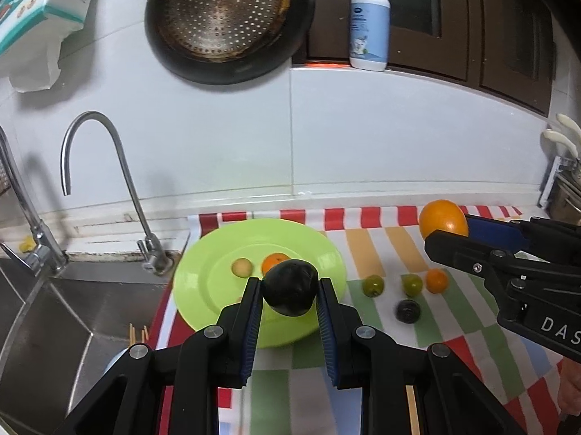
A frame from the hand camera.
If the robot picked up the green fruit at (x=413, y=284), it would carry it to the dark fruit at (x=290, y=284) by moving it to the left in the frame.
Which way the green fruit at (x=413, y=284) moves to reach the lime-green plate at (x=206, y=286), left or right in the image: left.
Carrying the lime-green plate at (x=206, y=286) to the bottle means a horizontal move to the right in the frame.
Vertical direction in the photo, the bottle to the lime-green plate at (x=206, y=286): down.
